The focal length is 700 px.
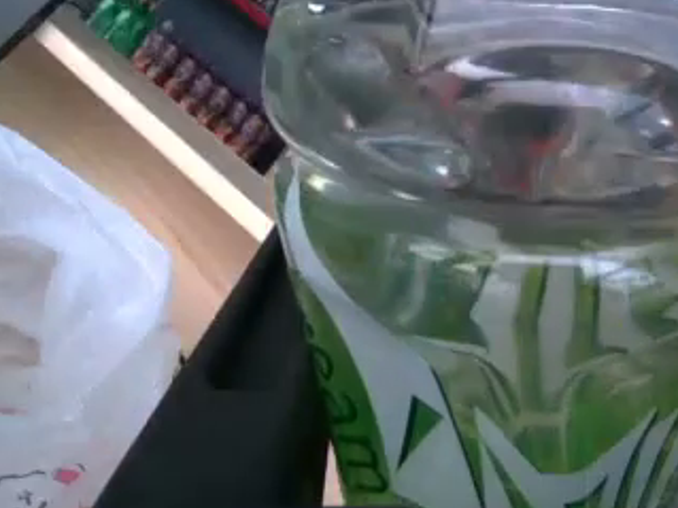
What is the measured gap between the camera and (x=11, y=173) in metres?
0.496

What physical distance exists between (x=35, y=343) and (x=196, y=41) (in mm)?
1915

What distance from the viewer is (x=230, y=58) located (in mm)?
2219

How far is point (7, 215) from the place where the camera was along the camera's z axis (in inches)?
19.58

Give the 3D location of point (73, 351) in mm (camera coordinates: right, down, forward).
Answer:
(-156, 58, 462)

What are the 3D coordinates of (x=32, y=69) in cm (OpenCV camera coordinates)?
(-31.7, -19.7, 79.5)

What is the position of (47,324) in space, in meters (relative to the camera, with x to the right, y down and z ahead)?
(-0.177, 0.043, 0.477)

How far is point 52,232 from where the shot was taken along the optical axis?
0.490 m

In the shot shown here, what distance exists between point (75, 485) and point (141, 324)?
12.5cm

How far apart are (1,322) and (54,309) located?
0.117 ft

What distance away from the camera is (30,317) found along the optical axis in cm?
48.9

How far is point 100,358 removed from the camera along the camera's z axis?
45.0 cm

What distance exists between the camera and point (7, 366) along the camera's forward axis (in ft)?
1.571

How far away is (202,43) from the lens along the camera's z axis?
224.6 cm

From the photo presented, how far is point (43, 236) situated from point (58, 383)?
0.097m

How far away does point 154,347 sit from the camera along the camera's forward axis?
0.421 metres
